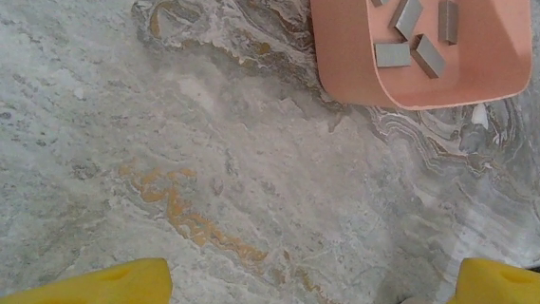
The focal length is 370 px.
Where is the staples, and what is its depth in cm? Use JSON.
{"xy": [410, 13], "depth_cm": 20.8}
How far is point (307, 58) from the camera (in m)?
0.18
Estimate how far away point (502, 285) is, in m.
0.07
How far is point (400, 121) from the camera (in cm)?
21.4
